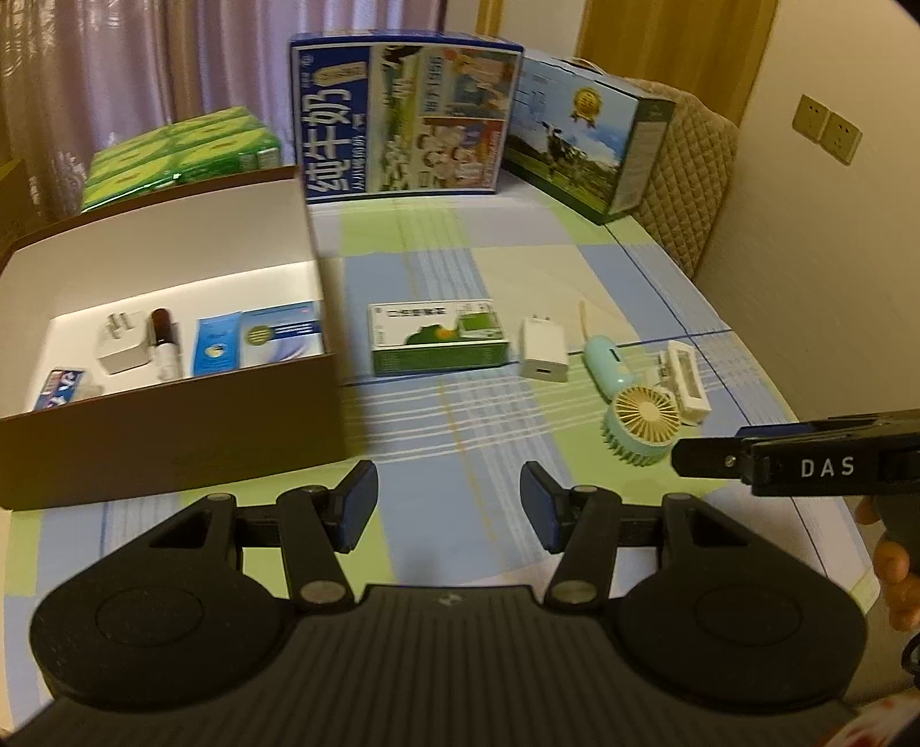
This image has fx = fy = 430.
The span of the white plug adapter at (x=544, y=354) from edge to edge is 4.3 cm.
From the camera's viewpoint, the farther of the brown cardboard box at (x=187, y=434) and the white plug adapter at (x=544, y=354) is the white plug adapter.
